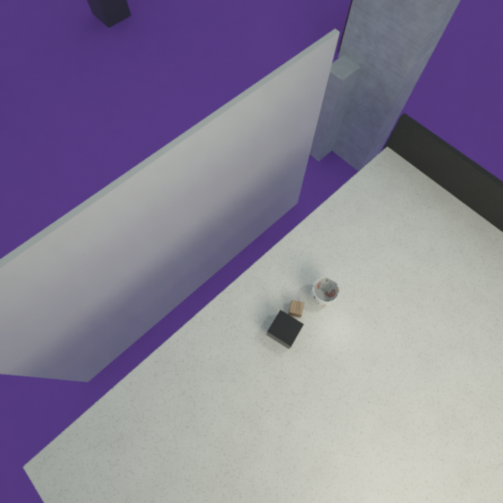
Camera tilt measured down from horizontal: 67 deg
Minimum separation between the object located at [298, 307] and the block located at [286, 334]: 11 mm
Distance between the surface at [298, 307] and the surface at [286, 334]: 89 mm
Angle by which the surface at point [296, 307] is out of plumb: 89 deg
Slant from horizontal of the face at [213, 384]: 0 deg
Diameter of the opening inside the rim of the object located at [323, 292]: 68 mm
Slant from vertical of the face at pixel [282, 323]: 90 deg
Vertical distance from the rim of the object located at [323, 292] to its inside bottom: 75 mm
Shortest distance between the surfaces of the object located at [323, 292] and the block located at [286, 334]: 73 mm
